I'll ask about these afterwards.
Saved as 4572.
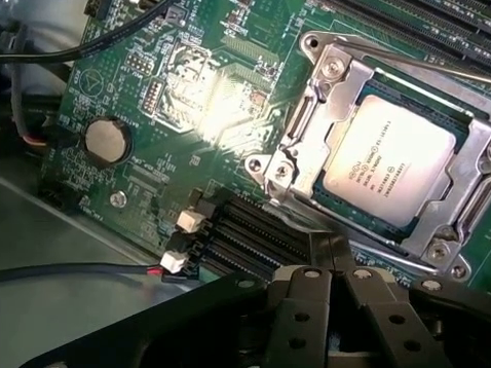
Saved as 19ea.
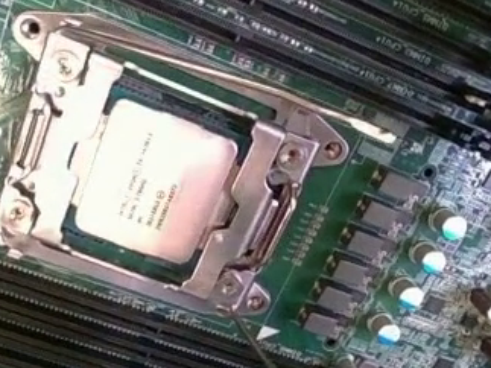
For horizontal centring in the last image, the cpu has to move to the right.
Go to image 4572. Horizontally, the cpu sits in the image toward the right.
